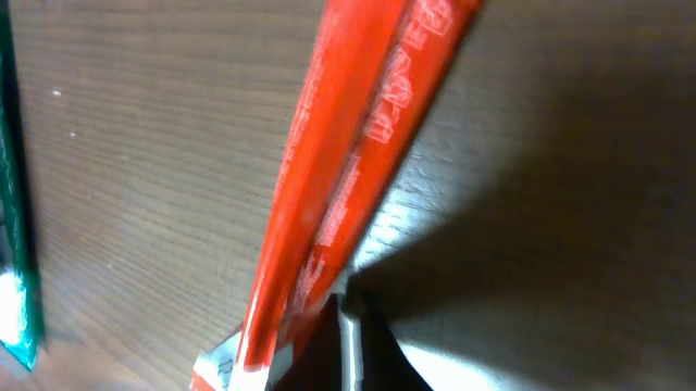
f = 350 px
[INFO] deeper object, the spot at pixel 157,137 vs the spot at pixel 374,139: spot at pixel 157,137
[INFO] measured depth of the spot at pixel 48,333 (inches): 8.0
[INFO] true distance the spot at pixel 618,256 to the spot at pixel 157,137 (inches): 5.3
[INFO] the spot at pixel 618,256 distance from lens (inches): 2.7
